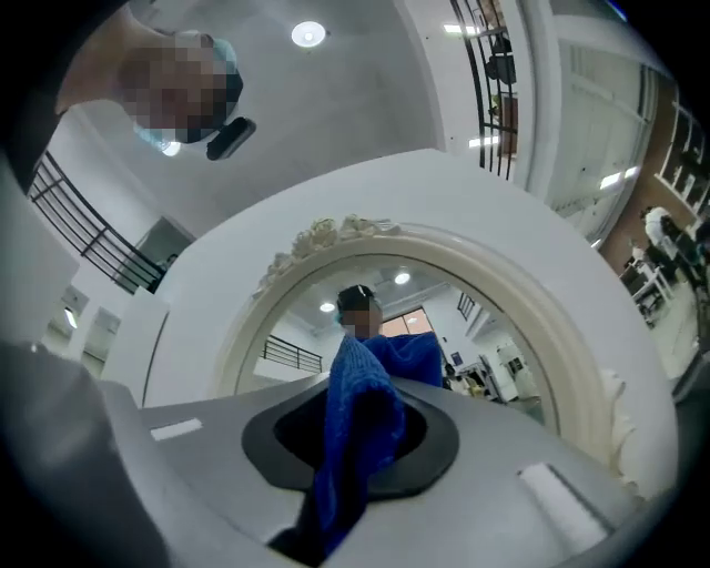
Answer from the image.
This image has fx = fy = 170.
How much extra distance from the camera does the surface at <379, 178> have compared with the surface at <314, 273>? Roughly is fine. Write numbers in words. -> seventeen centimetres
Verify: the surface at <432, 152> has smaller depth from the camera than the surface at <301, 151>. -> yep
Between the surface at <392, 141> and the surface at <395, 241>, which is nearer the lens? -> the surface at <395, 241>
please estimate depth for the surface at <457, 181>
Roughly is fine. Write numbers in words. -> thirty-six centimetres
